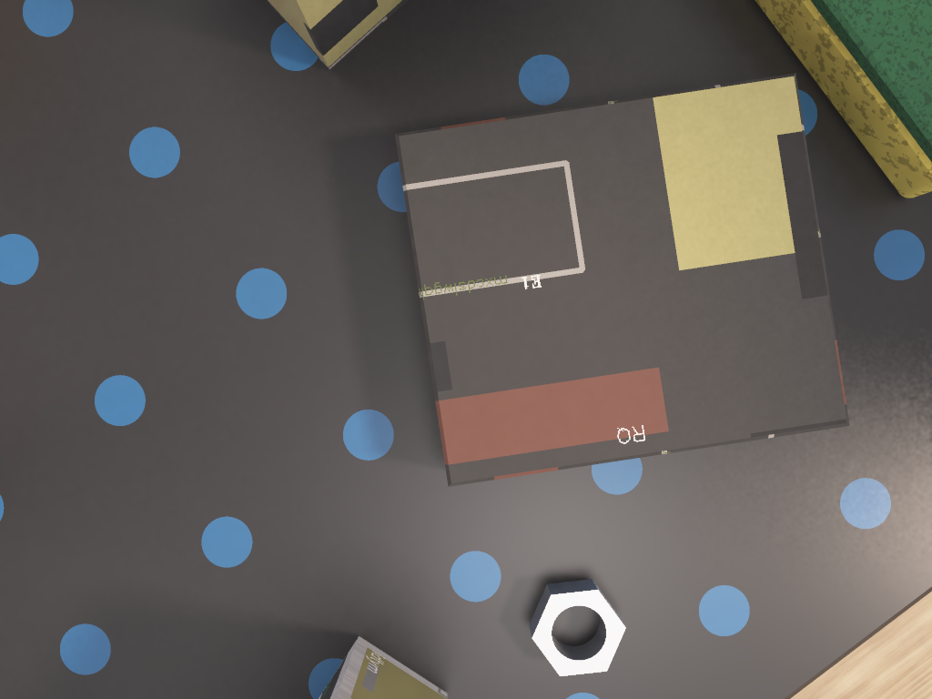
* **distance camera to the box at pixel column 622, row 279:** 7.6 inches
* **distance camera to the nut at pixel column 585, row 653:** 8.4 inches
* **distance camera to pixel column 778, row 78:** 7.6 inches
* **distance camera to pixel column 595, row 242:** 7.6 inches
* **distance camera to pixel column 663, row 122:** 7.6 inches
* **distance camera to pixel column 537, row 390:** 7.6 inches
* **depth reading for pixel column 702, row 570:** 8.6 inches
